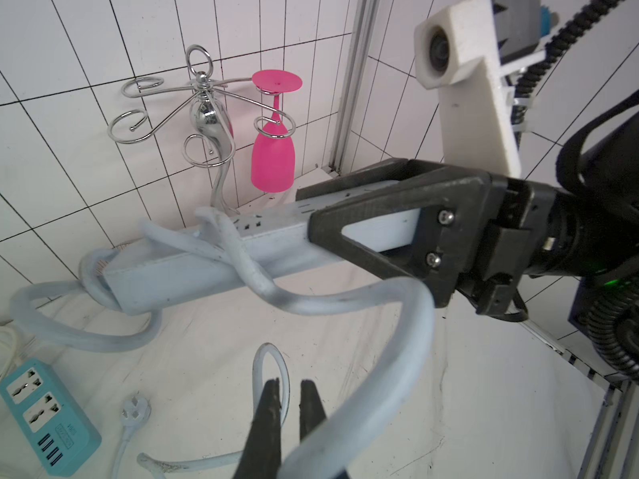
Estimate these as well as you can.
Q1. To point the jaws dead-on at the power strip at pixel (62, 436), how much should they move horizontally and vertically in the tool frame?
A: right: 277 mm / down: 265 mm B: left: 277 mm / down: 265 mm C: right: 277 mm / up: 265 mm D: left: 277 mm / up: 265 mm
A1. B

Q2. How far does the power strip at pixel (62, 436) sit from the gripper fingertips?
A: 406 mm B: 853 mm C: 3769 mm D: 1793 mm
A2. A

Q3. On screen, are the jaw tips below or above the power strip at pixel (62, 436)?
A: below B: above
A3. B

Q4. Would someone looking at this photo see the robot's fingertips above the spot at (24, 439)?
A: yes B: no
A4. A

